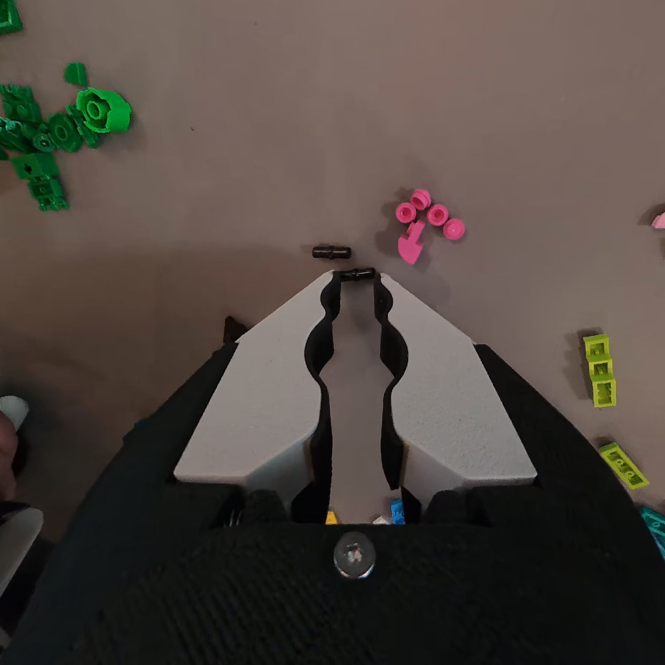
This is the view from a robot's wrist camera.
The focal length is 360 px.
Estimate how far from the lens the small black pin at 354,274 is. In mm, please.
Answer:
151 mm
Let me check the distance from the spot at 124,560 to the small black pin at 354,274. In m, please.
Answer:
0.117 m
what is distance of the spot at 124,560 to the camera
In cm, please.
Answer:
5.9 cm
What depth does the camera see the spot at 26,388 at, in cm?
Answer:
27.4 cm
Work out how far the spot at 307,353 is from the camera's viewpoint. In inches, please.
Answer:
3.7 in
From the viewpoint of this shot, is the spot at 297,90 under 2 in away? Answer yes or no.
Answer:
No
